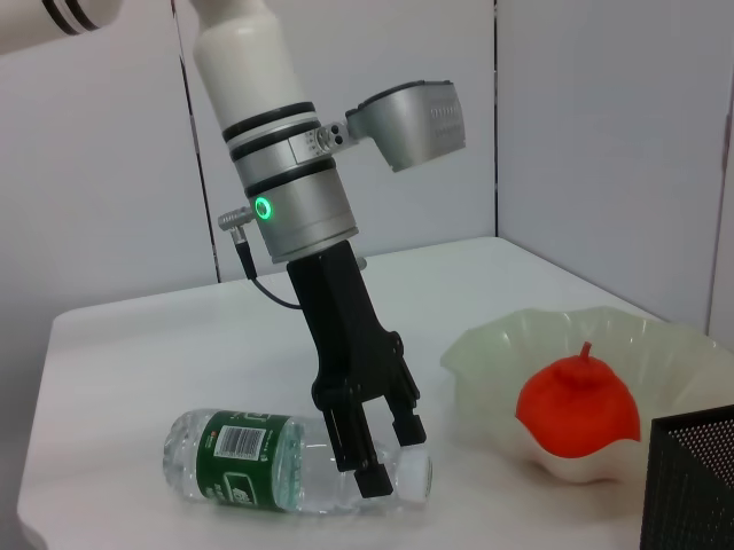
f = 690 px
Input: Which has the larger distance to the camera, the bottle located at (294, 463) or point (669, 360)?
Output: point (669, 360)
Input: Is the distance from the camera to point (497, 416) greater than the distance to point (86, 377)?
Output: no
Input: Point (571, 44) or point (146, 533), which one's closer?
Output: point (146, 533)
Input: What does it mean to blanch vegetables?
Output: Boil briefly, then chill in ice water
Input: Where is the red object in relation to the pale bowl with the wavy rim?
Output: Inside the bowl
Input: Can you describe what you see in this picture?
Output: A white and silver robot arm with a black gripper reaches down to a plastic bottle lying on a white table, with a pale wavy-rimmed bowl holding a red object to the right and a black mesh item at the lower right corner.
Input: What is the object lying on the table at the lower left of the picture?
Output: It is a clear plastic bottle with a green label and a white cap.
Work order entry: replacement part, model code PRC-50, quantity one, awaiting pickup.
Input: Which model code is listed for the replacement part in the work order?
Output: The model code listed is PRC-50.
Input: how far apart the bottle located at (294, 463) and point (528, 328)
Measure in inches. Number only.
Output: 10.0
